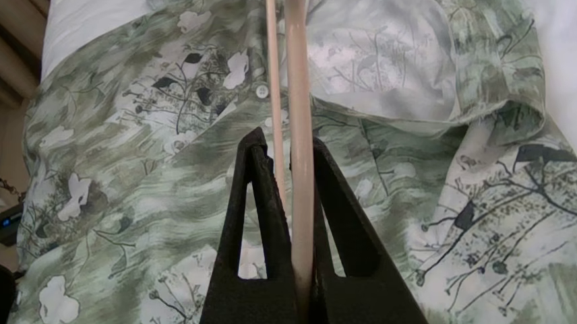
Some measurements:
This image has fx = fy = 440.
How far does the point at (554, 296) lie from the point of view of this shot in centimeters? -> Roughly 23.2 cm.
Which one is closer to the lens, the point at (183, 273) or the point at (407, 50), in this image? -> The point at (183, 273).
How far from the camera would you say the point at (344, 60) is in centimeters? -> Roughly 39.8 cm.
